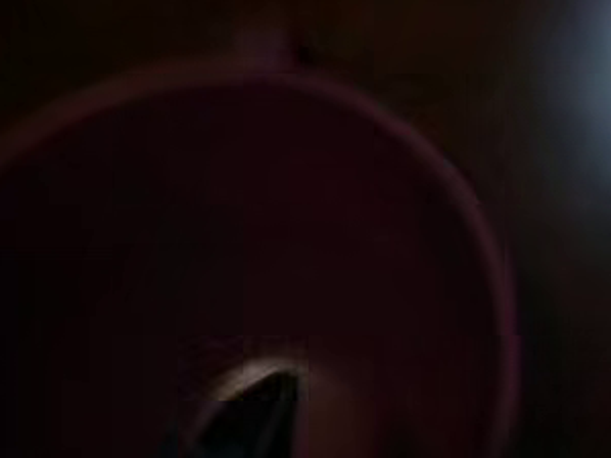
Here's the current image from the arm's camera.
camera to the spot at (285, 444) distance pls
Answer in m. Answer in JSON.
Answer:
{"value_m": 0.097}
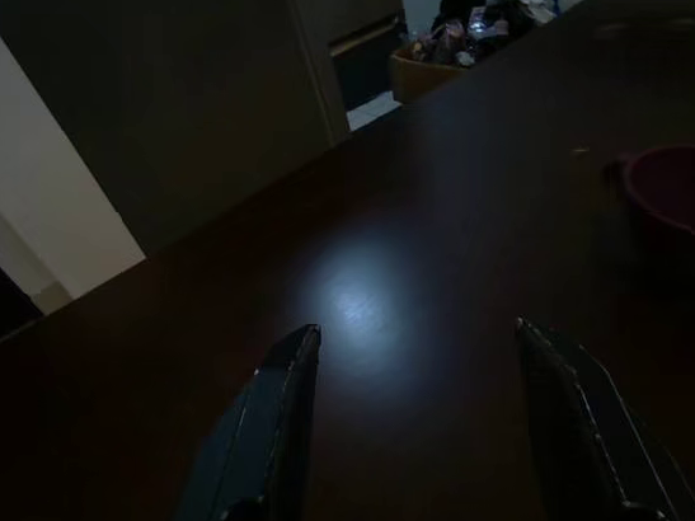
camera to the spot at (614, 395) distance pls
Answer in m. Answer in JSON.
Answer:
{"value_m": 0.077}
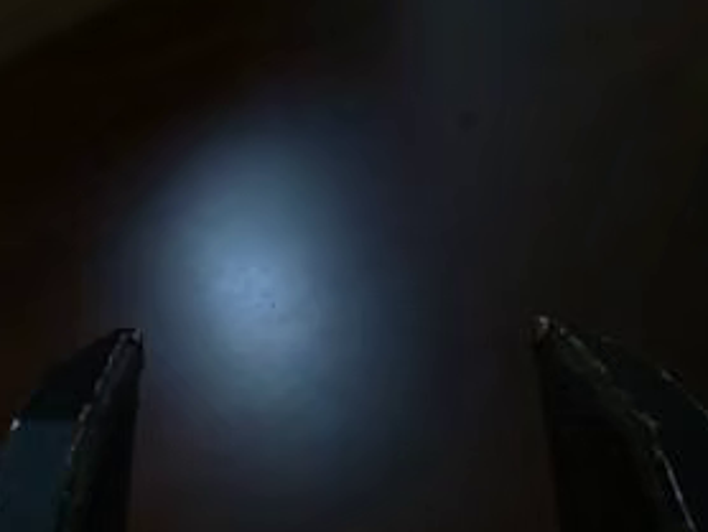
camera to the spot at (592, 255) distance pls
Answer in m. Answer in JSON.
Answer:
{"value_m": 0.373}
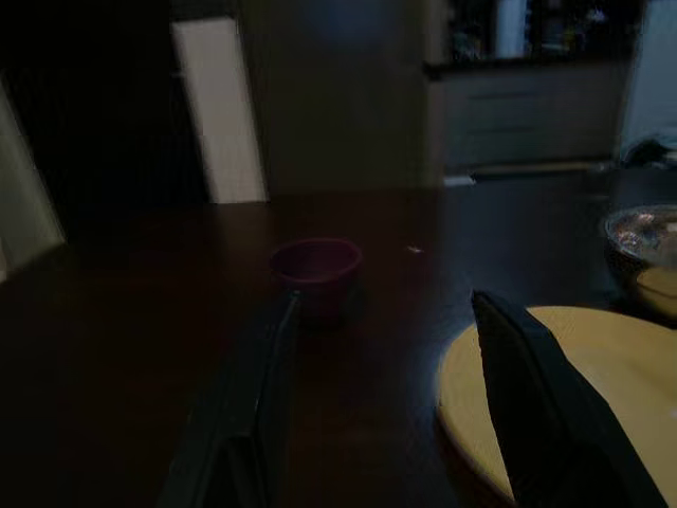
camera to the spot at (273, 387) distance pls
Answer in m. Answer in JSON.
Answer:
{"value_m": 0.078}
